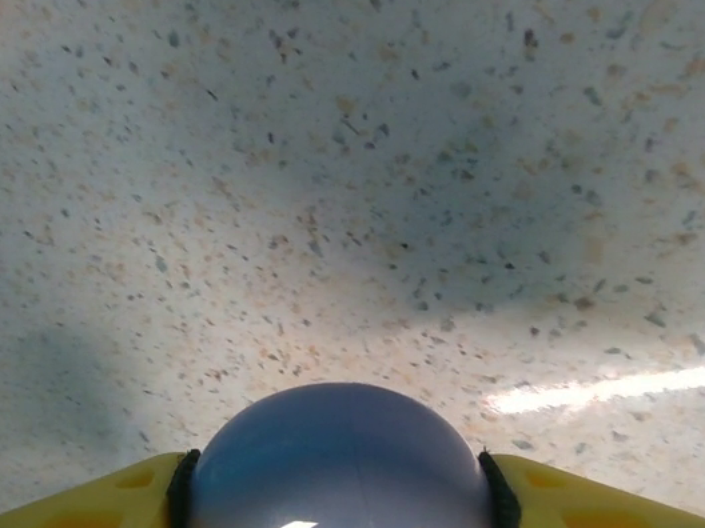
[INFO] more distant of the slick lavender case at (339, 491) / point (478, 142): point (478, 142)
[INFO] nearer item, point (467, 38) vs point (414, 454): point (414, 454)
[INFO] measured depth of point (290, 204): 4.9 inches
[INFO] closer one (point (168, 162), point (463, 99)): point (463, 99)
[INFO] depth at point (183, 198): 5.4 inches
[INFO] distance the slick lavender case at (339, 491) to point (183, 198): 3.7 inches
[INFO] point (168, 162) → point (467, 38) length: 3.2 inches
